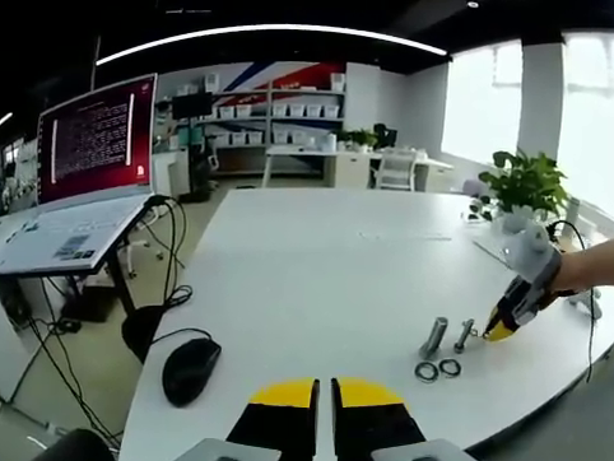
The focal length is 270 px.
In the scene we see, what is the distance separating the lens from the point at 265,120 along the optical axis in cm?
482.5

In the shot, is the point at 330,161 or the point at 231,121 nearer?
the point at 330,161

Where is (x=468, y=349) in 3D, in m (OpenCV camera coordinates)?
(0.256, 0.183, 0.342)

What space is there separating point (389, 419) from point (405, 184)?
10.764ft

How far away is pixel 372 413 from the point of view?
0.239ft

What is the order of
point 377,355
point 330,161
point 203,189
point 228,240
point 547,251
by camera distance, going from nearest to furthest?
point 547,251
point 377,355
point 228,240
point 330,161
point 203,189

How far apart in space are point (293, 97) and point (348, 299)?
16.821 feet

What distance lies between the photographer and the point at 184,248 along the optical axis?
240.7 cm

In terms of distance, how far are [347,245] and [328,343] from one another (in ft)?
1.164

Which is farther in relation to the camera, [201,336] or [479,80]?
[479,80]

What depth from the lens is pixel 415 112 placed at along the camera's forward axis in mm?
4631

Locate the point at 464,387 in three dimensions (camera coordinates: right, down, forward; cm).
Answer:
(21.4, 20.9, 27.5)

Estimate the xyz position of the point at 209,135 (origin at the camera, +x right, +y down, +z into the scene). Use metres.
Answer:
(-1.892, -1.873, 4.800)

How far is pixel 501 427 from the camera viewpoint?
0.663 ft

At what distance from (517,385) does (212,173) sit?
17.620ft

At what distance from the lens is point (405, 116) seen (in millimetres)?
5059

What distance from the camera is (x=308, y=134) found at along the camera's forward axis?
4.968 metres

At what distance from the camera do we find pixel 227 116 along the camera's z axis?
4.732 meters

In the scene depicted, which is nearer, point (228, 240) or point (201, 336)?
point (201, 336)

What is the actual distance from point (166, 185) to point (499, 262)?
3635 millimetres

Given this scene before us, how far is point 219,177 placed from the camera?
5.035 metres

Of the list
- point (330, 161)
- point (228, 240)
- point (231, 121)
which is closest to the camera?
point (228, 240)

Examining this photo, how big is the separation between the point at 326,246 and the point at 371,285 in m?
0.198
